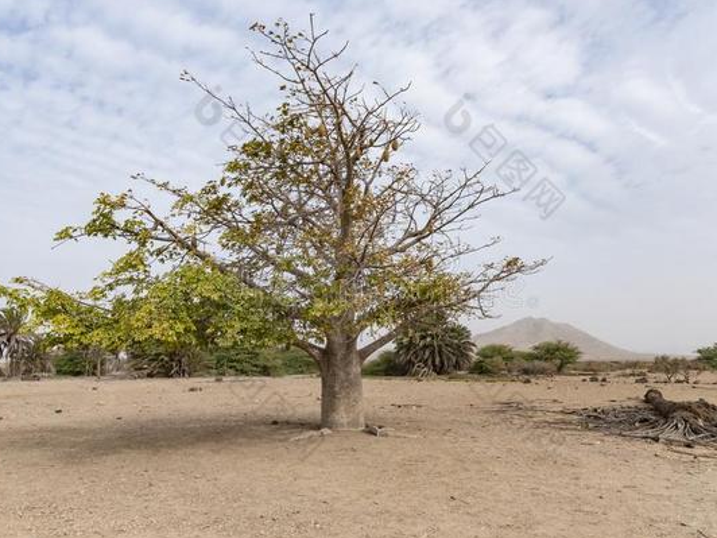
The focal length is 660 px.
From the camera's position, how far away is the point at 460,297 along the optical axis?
10581 millimetres

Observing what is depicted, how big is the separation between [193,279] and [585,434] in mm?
6974

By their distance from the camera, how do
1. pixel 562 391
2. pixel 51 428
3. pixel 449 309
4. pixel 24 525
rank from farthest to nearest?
pixel 562 391 > pixel 51 428 > pixel 449 309 > pixel 24 525

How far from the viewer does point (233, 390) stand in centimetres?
2040

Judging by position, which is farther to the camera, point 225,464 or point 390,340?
point 390,340

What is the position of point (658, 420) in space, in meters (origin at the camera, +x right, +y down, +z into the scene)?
(5.31, 2.67, 11.65)

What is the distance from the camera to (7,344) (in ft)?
95.9

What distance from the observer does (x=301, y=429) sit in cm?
1175

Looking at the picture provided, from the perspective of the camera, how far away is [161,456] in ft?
31.1

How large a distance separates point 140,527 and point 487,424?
8.07 metres

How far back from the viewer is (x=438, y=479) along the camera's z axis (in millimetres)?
7776

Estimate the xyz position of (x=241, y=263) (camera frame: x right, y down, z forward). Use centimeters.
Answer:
(-177, -8, 1016)

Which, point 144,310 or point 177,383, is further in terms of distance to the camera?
point 177,383

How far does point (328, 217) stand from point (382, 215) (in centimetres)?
88

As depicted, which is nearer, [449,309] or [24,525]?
[24,525]

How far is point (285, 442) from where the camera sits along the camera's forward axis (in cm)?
1035

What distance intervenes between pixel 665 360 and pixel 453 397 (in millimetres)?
11344

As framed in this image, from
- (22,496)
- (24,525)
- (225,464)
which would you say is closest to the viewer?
(24,525)

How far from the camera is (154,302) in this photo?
876 centimetres

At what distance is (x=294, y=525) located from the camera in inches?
239

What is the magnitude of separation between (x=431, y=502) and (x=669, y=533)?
2.23 meters

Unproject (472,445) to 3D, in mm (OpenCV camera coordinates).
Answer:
(1735, 2689, 10086)

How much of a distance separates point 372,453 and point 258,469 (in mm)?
1713
